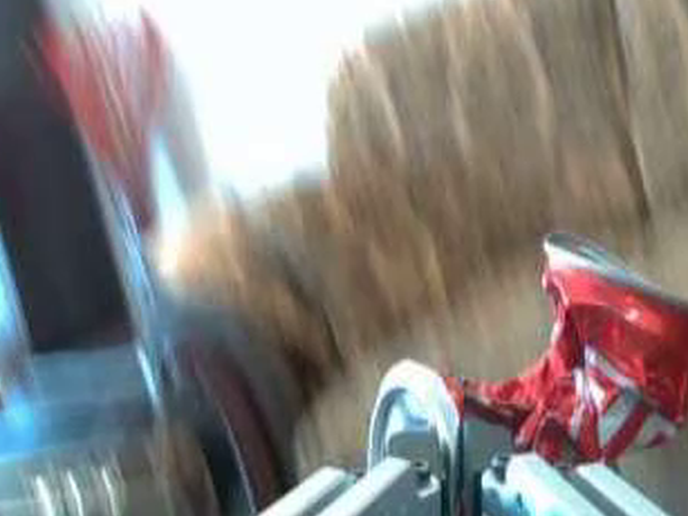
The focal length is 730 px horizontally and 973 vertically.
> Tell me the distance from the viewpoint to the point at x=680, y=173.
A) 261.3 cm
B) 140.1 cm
B
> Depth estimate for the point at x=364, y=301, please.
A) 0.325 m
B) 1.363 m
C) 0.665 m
B
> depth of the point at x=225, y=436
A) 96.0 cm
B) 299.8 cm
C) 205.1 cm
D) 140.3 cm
D
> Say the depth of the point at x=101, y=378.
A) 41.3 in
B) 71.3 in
B
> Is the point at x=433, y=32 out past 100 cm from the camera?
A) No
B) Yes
B
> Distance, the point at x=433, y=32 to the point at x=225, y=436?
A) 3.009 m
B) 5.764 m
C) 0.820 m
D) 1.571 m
C
